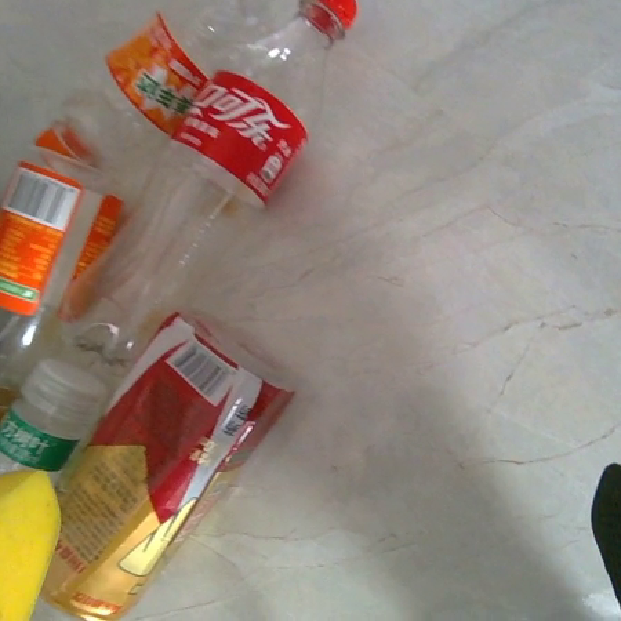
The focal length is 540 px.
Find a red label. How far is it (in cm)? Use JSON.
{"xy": [238, 124], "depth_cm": 27.1}
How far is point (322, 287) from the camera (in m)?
0.308
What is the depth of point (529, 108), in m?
0.308
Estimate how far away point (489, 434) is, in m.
0.275
